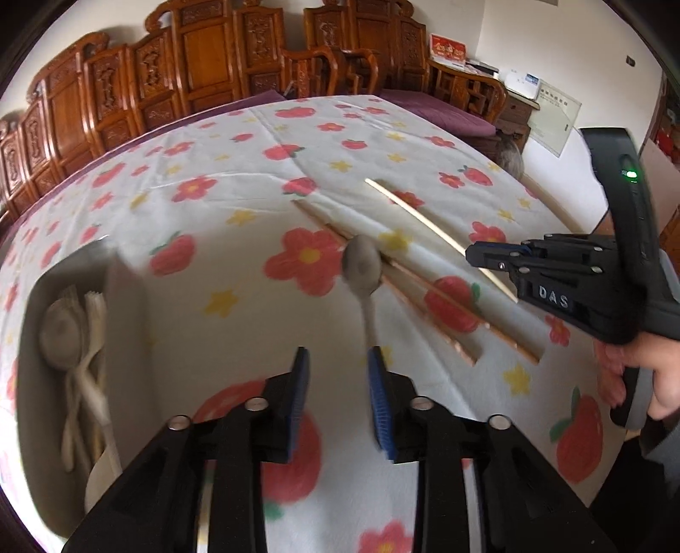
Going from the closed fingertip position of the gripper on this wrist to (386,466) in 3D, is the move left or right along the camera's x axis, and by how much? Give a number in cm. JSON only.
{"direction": "right", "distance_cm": 2.6}

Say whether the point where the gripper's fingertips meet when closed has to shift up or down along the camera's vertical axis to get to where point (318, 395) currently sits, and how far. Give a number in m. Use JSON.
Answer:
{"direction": "down", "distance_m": 0.027}

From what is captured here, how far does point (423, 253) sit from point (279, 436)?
185mm

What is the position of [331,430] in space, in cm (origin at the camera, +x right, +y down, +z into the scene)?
(-0.4, 7.9, 13.1)

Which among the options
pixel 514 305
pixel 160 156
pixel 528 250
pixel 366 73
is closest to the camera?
pixel 528 250

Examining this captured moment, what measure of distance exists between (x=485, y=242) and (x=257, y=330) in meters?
0.19

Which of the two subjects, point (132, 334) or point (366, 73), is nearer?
point (132, 334)

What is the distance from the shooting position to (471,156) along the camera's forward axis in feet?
1.16

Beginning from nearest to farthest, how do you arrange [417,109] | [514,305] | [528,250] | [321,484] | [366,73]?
[321,484], [528,250], [514,305], [366,73], [417,109]

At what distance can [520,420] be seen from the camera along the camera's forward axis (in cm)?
13.2

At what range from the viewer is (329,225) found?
0.22 meters

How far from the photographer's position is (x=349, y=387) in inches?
5.78

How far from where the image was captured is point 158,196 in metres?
0.25

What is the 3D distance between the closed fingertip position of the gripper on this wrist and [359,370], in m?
0.03

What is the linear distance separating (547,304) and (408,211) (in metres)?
0.17

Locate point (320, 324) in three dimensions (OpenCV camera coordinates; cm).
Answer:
(-1.2, 2.3, 17.0)

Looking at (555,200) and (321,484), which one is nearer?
(321,484)

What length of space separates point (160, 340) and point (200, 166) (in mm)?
250

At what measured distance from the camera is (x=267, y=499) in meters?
0.10

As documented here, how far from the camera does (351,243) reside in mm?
190

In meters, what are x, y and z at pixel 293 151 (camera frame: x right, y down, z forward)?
(-0.060, -0.182, 0.308)

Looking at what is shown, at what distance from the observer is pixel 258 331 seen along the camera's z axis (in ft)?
0.54

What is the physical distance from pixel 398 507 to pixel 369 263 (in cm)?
16.2

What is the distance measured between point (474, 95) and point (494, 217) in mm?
1164

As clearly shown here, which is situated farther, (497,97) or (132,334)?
(497,97)

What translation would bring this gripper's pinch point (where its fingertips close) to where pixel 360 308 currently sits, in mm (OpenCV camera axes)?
(15, -22, 48)

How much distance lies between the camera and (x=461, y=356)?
0.526 feet
